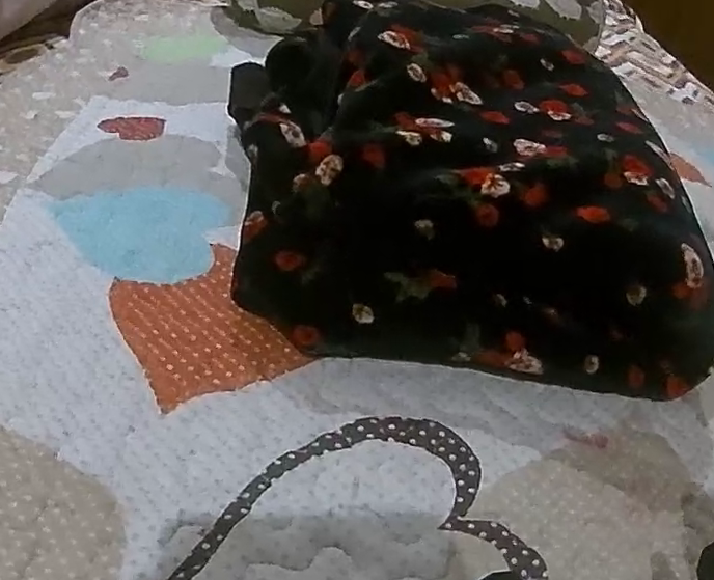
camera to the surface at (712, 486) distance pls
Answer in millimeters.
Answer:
234 millimeters
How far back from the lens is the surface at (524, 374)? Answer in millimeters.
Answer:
255 millimeters
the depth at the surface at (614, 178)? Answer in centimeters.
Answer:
25 centimeters
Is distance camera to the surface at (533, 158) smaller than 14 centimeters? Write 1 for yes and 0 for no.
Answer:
0
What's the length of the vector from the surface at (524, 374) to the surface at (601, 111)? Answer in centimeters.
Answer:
15 centimeters
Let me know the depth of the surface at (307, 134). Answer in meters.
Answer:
0.28 meters
